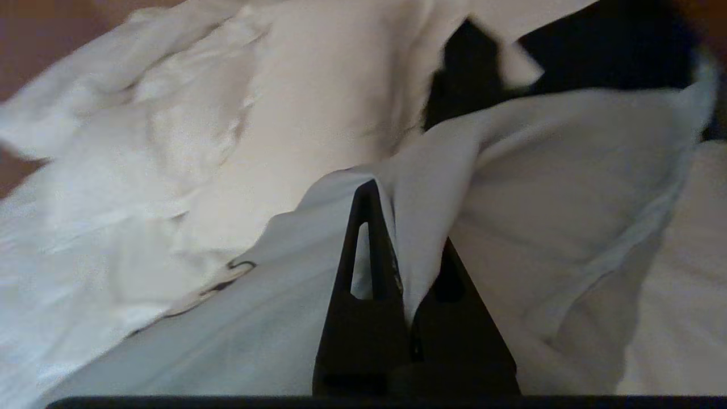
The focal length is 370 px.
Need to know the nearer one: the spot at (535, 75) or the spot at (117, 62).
Measured from the camera, the closer of the spot at (535, 75) and the spot at (117, 62) is the spot at (535, 75).
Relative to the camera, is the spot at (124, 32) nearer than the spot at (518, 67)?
nope
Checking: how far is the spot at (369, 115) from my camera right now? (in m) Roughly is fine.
The distance between the lens and the spot at (369, 115) is 0.72 metres.
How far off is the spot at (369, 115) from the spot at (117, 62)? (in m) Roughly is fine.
The direct distance between the spot at (117, 62) and the spot at (369, 115) works out to 1.00 metres.
